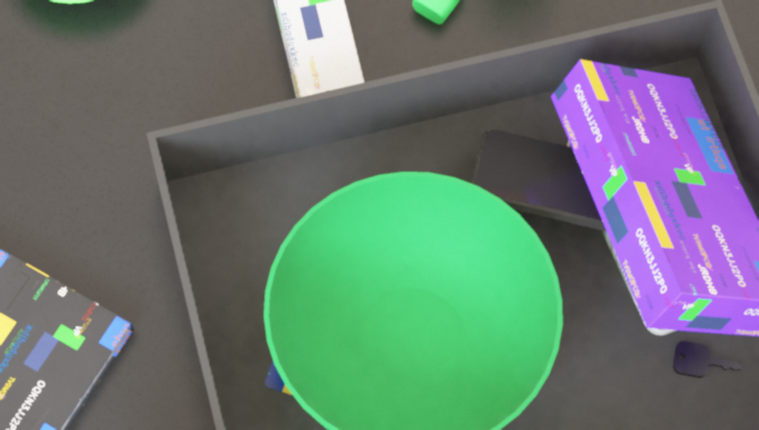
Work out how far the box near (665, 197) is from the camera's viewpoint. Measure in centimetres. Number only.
107.2
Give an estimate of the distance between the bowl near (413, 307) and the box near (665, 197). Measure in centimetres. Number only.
18.9
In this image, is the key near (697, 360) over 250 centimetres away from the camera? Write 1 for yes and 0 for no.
0
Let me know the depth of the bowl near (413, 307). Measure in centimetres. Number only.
114.6
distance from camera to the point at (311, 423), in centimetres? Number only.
112.0
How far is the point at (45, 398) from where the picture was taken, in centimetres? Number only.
111.3
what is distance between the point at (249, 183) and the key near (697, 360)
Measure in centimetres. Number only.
32.9
